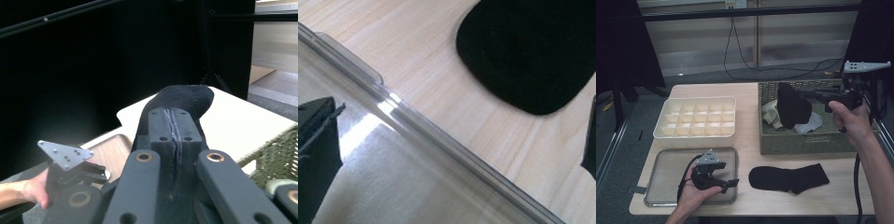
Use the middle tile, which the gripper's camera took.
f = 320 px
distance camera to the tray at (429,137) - 6in.
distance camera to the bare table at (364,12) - 7in.
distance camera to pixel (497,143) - 6in.
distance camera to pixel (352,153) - 5in.
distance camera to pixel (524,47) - 7in.
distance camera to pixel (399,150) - 5in.
